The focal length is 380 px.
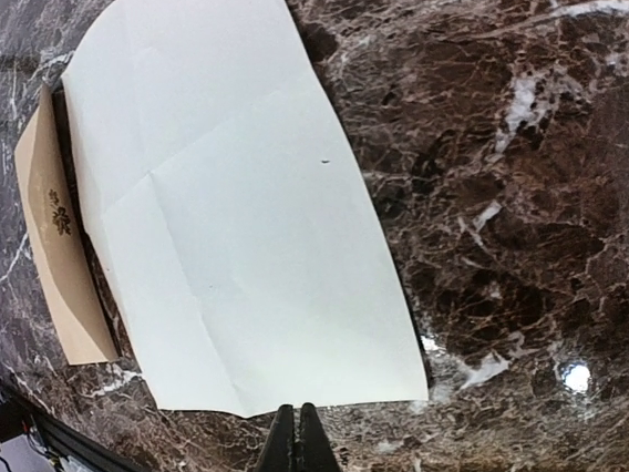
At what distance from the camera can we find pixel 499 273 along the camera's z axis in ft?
0.38

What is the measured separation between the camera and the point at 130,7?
18.1 centimetres

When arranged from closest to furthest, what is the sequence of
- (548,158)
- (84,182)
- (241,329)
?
(548,158), (241,329), (84,182)

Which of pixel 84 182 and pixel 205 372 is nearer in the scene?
pixel 205 372

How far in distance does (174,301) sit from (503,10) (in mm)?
199

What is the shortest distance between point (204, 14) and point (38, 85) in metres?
0.22

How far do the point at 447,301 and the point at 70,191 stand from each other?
0.26 meters

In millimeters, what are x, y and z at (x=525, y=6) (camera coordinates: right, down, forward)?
(70, -73, 95)

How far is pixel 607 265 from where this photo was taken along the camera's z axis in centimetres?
9.7

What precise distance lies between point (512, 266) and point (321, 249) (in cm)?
7.0

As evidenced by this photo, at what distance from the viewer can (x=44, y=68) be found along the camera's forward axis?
0.24 metres

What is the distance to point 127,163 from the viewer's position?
19.7 cm

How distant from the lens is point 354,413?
0.15m

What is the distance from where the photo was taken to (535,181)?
10.5cm

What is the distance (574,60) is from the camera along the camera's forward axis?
0.09 meters

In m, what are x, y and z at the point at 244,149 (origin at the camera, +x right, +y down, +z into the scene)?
(-0.029, -0.037, 0.155)

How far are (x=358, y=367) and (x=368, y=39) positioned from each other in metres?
0.12

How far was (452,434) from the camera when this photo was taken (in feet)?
0.42

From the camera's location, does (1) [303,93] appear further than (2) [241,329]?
No

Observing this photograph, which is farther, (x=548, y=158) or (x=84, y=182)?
(x=84, y=182)

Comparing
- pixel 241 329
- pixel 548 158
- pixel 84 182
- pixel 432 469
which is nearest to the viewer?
pixel 548 158

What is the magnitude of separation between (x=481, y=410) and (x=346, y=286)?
0.234ft

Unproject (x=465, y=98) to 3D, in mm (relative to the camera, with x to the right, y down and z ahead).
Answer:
(49, -44, 111)
